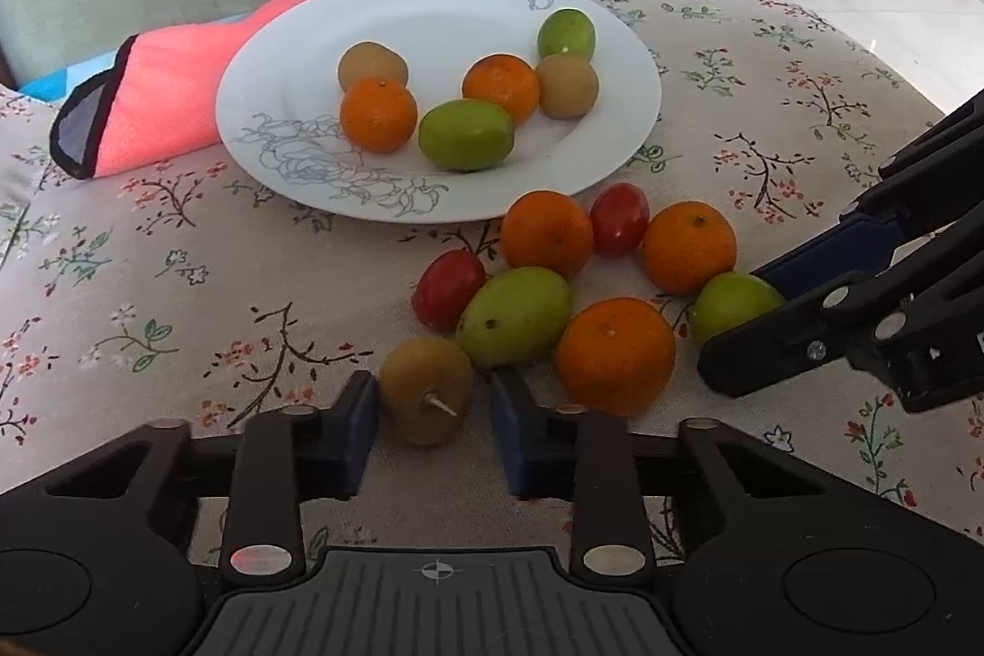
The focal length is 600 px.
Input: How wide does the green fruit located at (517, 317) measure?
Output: around 2.7 centimetres
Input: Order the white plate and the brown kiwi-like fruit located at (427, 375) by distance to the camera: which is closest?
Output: the brown kiwi-like fruit
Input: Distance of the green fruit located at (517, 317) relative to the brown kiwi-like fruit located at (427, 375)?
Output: around 3.0 centimetres
